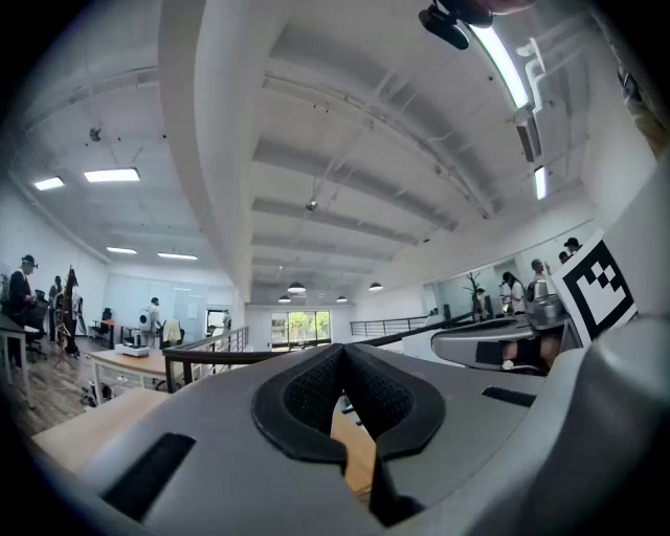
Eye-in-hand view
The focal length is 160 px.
Q1. Along the viewing direction, how far away is the spot at (x=299, y=159)?
[A] 5.11 metres
[B] 24.65 metres
[C] 2.32 metres
[D] 11.22 metres
A1. C

Q2. 8 metres — is the spot at (x=290, y=204) closer than that to the camera?
[A] No
[B] Yes
A2. B

Q3. From the camera's point of view, which is nearer: the spot at (x=293, y=137) or the spot at (x=284, y=299)?
[A] the spot at (x=284, y=299)
[B] the spot at (x=293, y=137)
A3. B

